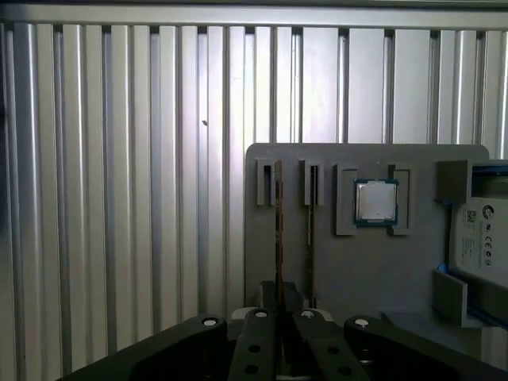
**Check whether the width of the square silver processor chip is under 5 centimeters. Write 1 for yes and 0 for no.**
1

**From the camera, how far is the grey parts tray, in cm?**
26.1 centimeters

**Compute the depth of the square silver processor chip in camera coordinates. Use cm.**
24.6 centimeters

